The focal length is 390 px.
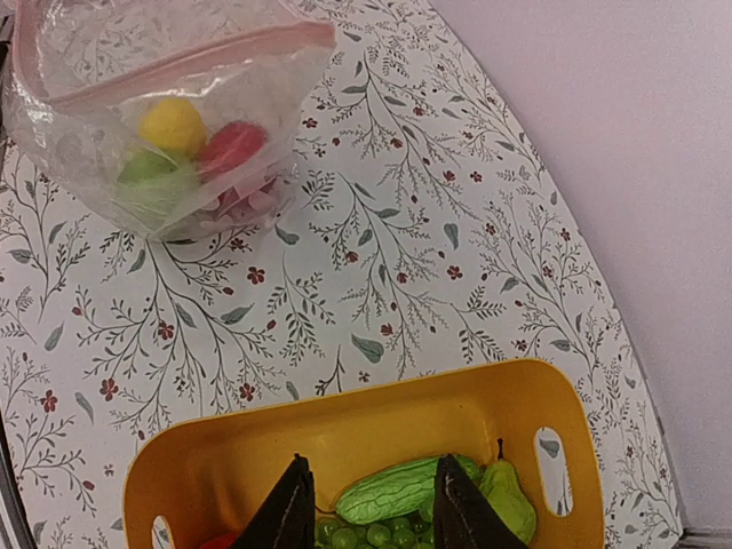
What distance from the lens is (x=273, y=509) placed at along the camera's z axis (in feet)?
0.22

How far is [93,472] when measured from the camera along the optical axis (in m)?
0.24

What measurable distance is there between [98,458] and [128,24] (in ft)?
1.87

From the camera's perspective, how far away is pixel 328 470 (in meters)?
0.29

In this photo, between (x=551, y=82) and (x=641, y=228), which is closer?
(x=641, y=228)

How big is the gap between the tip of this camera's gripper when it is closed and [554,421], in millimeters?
236

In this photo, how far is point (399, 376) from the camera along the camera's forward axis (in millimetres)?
344

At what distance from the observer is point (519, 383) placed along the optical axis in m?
0.28

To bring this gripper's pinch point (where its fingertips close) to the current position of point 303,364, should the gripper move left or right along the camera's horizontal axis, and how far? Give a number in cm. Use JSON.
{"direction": "left", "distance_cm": 5.6}

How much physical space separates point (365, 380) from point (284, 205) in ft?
0.61

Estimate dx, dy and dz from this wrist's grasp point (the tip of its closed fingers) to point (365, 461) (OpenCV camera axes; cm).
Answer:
(-0.3, 10.7, 20.8)

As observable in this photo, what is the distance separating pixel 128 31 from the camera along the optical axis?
0.42 meters

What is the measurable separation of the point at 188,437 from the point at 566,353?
0.39 m

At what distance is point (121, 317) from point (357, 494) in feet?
0.81

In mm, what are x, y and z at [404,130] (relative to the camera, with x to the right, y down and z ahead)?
(46, -175, 461)

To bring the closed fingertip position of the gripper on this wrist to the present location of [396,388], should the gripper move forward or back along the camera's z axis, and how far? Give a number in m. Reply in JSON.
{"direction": "forward", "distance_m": 0.141}

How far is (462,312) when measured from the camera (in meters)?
0.39

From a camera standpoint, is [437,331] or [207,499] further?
[437,331]

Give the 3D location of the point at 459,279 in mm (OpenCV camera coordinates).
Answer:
(96, 8, 400)

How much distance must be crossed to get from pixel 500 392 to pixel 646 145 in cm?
34.9

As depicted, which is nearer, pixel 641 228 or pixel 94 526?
pixel 94 526

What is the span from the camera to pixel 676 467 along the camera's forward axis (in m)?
0.40

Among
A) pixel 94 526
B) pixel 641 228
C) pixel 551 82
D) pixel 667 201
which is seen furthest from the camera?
pixel 551 82

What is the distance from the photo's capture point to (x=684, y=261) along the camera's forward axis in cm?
36.5

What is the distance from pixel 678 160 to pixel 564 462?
0.37 m

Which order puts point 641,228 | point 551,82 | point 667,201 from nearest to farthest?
1. point 667,201
2. point 641,228
3. point 551,82

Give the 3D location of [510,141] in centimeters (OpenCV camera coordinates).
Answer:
(20.6, -18.8, 51.4)
